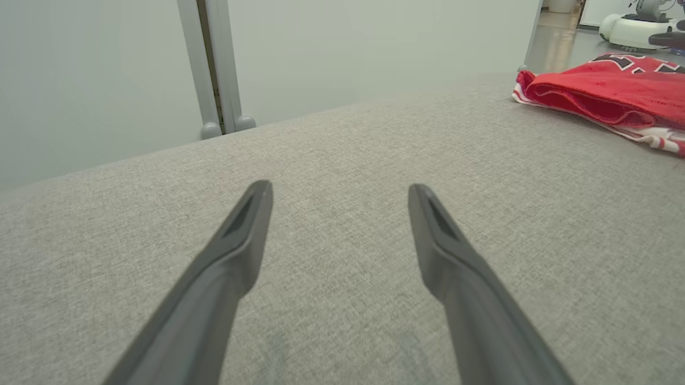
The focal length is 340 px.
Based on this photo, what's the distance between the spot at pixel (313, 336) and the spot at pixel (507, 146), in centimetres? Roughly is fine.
22 cm

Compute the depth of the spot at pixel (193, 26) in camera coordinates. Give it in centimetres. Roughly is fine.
57 cm

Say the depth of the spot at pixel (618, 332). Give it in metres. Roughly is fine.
0.14 m

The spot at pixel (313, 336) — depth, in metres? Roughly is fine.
0.13 m

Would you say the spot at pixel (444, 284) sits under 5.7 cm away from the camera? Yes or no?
No

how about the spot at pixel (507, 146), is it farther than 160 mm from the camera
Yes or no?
Yes

